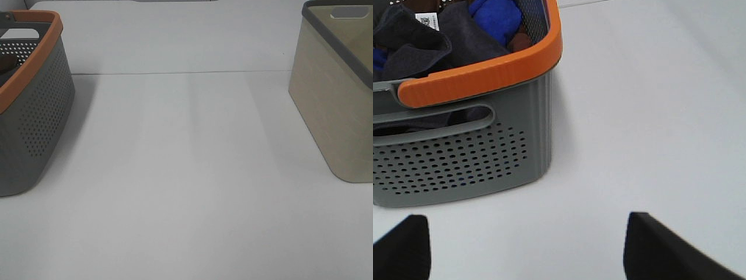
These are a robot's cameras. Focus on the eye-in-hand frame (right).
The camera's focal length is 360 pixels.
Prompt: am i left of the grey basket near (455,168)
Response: No.

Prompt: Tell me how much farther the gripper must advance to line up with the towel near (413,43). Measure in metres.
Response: 0.354 m or so.

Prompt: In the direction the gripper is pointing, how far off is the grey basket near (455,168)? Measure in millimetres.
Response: The grey basket near (455,168) is 241 mm ahead.

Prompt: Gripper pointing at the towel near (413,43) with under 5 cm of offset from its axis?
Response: No.

